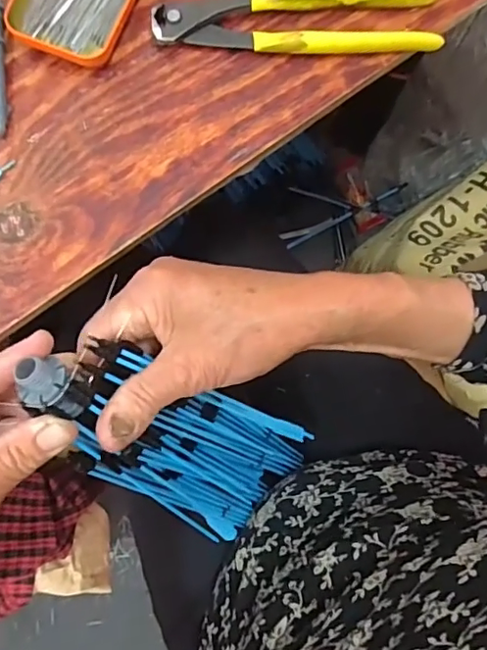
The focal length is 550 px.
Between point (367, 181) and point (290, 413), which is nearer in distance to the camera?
point (290, 413)

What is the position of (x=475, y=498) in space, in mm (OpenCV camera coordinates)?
(169, 126, 400)

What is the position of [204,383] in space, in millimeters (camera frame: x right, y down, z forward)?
(-19, 29, 267)

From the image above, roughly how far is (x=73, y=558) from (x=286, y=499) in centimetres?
49.7

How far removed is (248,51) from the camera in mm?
394

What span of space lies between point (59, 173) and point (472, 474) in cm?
40.6

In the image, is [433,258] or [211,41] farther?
[433,258]

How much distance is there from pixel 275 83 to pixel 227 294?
0.683 feet

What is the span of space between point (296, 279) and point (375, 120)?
95.7cm

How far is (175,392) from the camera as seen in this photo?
0.271 meters

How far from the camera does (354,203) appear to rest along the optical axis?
3.786 feet

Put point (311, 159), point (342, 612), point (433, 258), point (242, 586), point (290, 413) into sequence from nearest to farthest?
point (342, 612) → point (242, 586) → point (290, 413) → point (433, 258) → point (311, 159)

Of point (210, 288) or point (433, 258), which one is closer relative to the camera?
point (210, 288)

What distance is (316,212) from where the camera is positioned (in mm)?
1147

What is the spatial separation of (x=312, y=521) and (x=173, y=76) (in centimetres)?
35.0

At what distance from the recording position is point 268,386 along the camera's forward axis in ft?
1.858

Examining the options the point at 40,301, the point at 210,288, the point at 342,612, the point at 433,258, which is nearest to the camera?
the point at 210,288

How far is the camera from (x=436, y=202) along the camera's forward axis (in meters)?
0.833

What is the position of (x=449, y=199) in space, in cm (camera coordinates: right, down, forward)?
(31.0, -18.9, 81.6)

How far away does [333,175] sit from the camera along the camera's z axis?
1167 mm

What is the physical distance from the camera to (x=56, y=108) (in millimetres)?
386

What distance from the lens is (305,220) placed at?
1144 mm

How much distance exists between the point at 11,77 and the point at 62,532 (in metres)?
0.610
